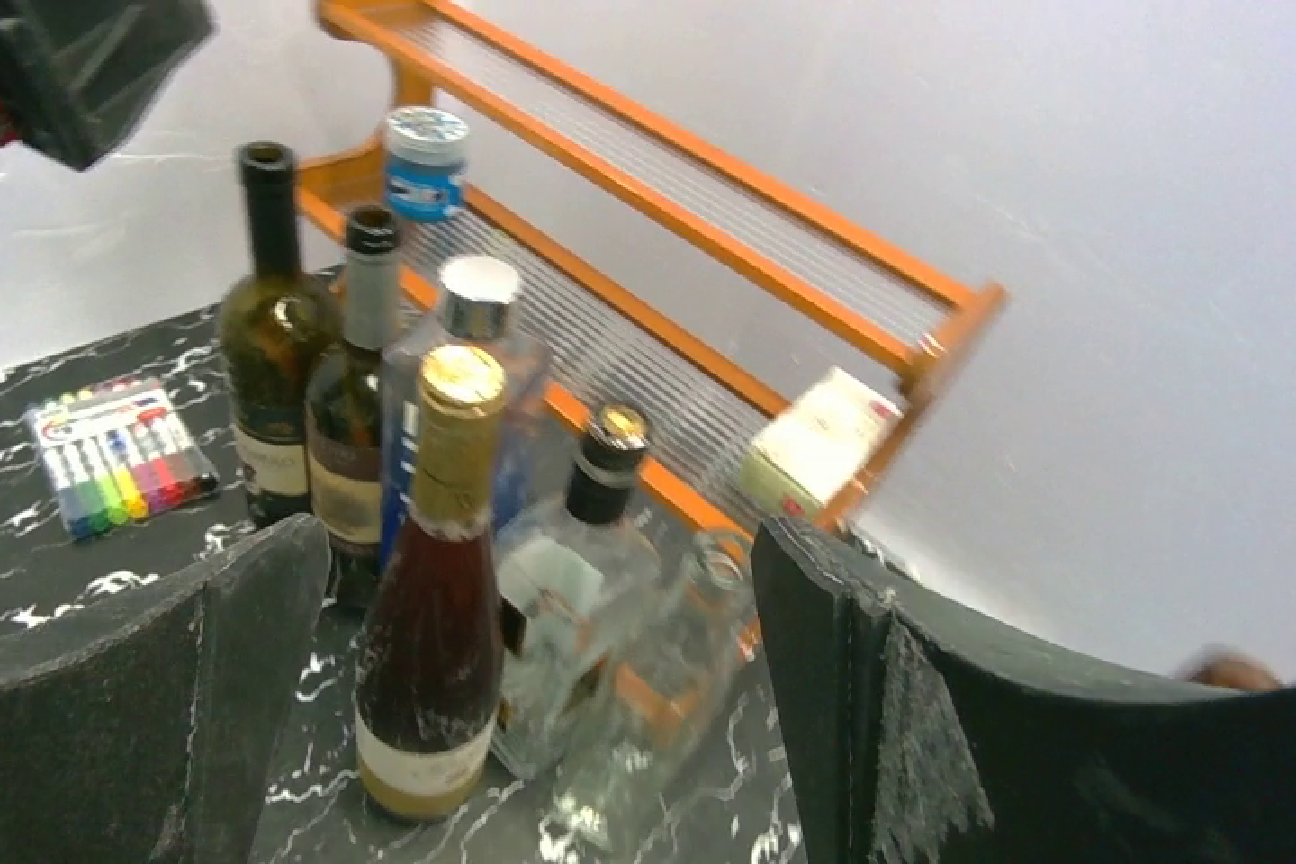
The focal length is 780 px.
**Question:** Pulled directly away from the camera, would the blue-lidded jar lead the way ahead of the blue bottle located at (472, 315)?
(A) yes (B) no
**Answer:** (A)

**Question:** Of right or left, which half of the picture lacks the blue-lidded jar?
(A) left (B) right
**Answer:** (B)

